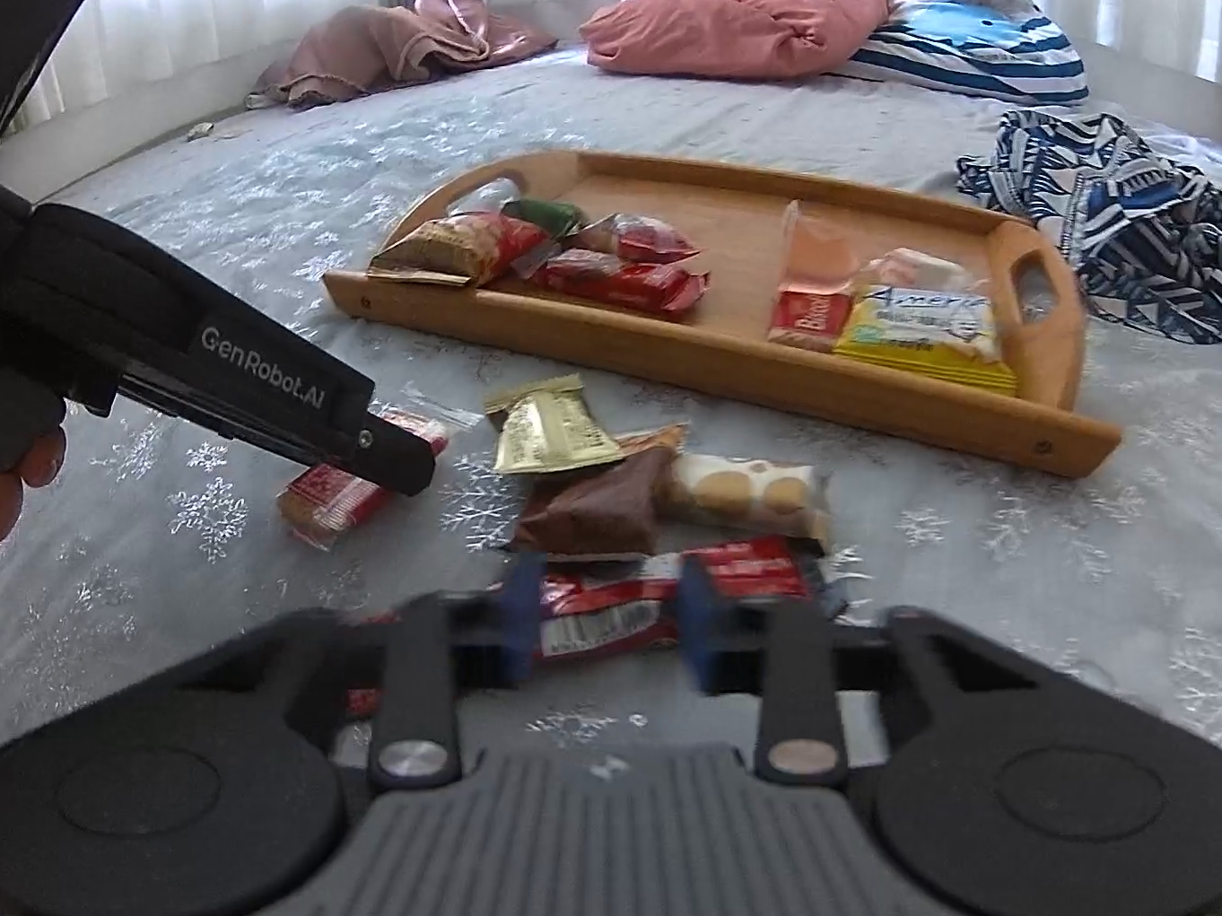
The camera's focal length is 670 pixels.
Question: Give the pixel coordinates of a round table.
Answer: I can't spot any round table.

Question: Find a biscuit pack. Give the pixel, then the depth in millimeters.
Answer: column 744, row 498, 197 mm

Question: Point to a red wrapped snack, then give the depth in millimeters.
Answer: column 610, row 615, 164 mm

